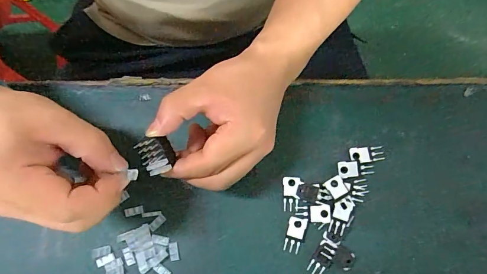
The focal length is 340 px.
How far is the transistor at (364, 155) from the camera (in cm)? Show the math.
Endpoints: (349, 156), (383, 154)
Real size ≈ 3.1 cm
Apparent size = √((383 − 349)² + (156 − 154)²) = 34 px
Depth = focal length × real size / apparent size = 340 × 3.1 / 34 = 31.0 cm
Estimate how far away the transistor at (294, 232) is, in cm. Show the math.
Endpoints: (298, 217), (291, 252)
Real size ≈ 3.2 cm
Apparent size = √((298 − 291)² + (252 − 217)²) = 36 px
Depth = focal length × real size / apparent size = 340 × 3.2 / 36 = 30.2 cm
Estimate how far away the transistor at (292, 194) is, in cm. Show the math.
Endpoints: (291, 176), (291, 211)
Real size ≈ 3.2 cm
Apparent size = 211 − 176 = 35 px
Depth = focal length × real size / apparent size = 340 × 3.2 / 35 = 31.1 cm
